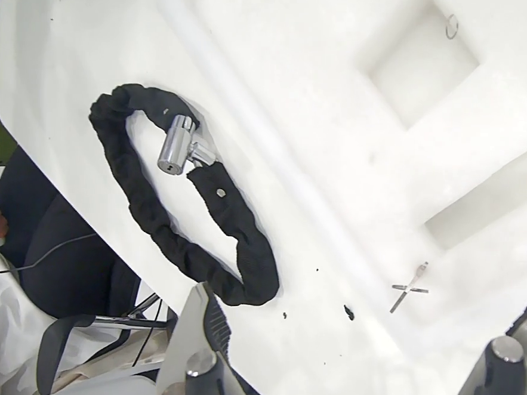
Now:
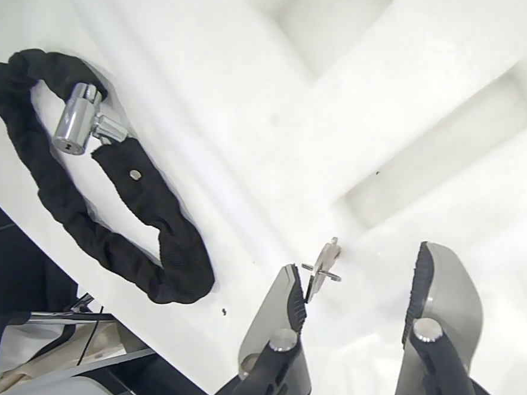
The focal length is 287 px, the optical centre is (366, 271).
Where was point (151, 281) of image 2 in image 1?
[223, 286]
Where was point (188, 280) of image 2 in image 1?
[258, 284]
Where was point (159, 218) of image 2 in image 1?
[238, 230]
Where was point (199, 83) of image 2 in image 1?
[296, 118]
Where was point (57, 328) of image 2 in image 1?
[115, 332]
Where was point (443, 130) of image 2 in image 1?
[516, 162]
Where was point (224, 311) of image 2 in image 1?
[284, 314]
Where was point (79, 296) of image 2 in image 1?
[136, 304]
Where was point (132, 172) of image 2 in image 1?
[218, 191]
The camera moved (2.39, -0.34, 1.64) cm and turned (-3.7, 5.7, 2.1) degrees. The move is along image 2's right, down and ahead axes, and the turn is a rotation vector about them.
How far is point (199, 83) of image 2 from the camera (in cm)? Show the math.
In image 1: (296, 118)
Lens distortion: too large to triangulate
Depth by eye ≈ 13.9 cm
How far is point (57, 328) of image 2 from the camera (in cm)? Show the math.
In image 1: (115, 332)
Lens distortion: too large to triangulate
Depth by eye ≈ 64.0 cm
